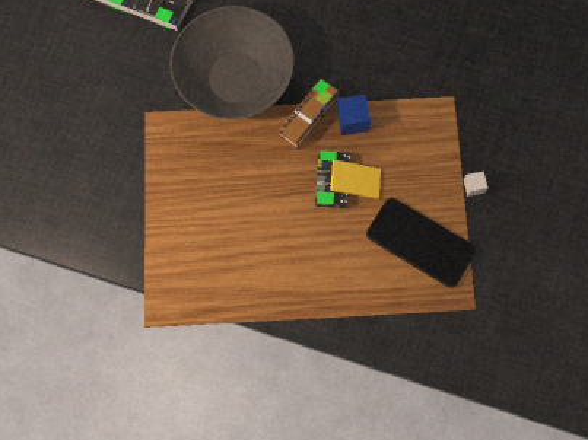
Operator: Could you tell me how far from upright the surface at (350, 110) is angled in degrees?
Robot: 90
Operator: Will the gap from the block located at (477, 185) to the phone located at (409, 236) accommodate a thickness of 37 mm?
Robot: yes
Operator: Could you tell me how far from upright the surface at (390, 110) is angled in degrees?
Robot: 90
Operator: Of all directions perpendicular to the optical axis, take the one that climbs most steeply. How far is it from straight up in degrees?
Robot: 75
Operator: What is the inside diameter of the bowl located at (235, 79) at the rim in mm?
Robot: 172
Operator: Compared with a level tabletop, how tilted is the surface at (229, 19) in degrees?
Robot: 53
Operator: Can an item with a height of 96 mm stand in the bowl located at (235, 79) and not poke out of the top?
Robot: no
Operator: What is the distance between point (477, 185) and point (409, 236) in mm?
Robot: 121
